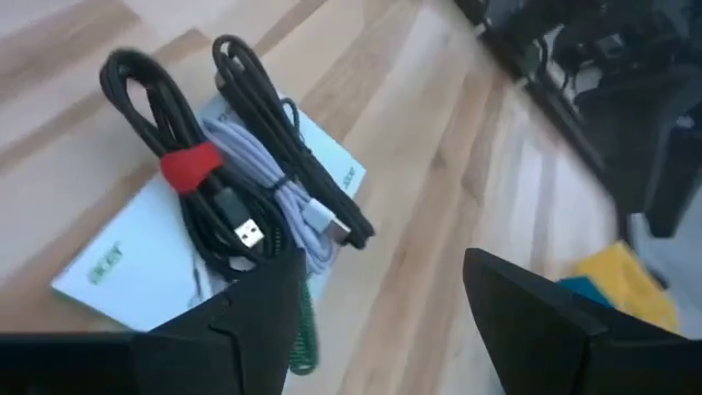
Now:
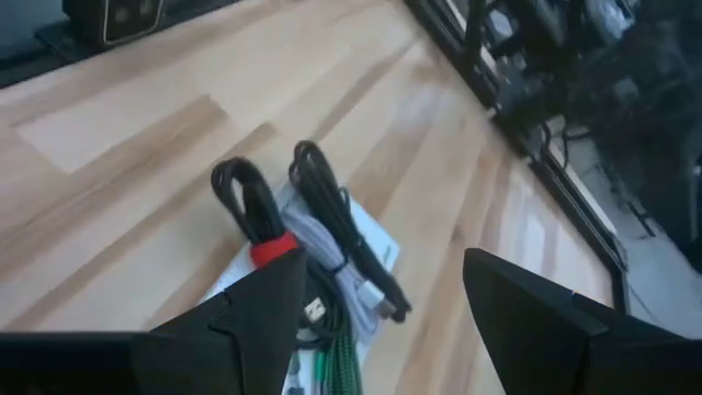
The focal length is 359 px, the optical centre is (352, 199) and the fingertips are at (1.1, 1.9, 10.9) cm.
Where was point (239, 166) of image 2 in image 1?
[133, 59]
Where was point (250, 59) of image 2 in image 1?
out of view
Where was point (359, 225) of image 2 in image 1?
[308, 142]
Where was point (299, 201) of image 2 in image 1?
[231, 113]
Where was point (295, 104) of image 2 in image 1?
[233, 10]
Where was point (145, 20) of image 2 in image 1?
out of view
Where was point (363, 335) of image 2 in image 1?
[310, 260]
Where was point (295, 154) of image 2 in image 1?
[214, 52]
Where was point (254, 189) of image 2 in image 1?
[158, 91]
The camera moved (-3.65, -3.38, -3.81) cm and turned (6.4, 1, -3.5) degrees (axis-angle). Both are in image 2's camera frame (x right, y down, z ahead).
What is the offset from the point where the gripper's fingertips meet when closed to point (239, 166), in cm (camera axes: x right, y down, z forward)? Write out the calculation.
Match in image 1: (133, 59)
Lens distortion: small
With the camera's turn undone = (133, 59) rotated by (-6.4, -1, 3.5) degrees = (140, 90)
Shift in x = 140 − 239 = -99 px
Pixels from centre = 140 − 352 = -212 px
Depth = (focal length × move right − pixels from centre × move ahead) ÷ shift = (359 × (-3.65) − (-212) × (-3.81)) ÷ (-99) = (-1310.35 − 807.72) ÷ (-99) = -2118.07 ÷ (-99) = 21.4 cm
Right of the camera = (x − centre x) × depth ÷ focal length = (239 − 352) × 21.4 ÷ 359 = -6.7 cm
Down from the camera = (y − centre y) × depth ÷ focal length = (166 − 199) × 21.4 ÷ 359 = -2.0 cm
Offset = (right, down, depth) − fingertips = (-6.7, -2.0, 21.4) − (1.1, 1.9, 10.9) = (-7.8, -3.9, 10.5) cm
Between the fingers? no
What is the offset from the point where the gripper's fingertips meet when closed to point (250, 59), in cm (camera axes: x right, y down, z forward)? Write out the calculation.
Match in image 1: out of view, so can't triangulate
Depth ≈ 30.9 cm
Right of the camera = (x − centre x) × depth ÷ focal length = (250 − 352) × 30.9 ÷ 359 = -8.8 cm
Down from the camera = (y − centre y) × depth ÷ focal length = (59 − 199) × 30.9 ÷ 359 = -12.1 cm
Offset = (right, down, depth) − fingertips = (-8.8, -12.1, 30.9) − (1.1, 1.9, 10.9) = (-9.9, -14.0, 20.0) cm
Between the fingers? no
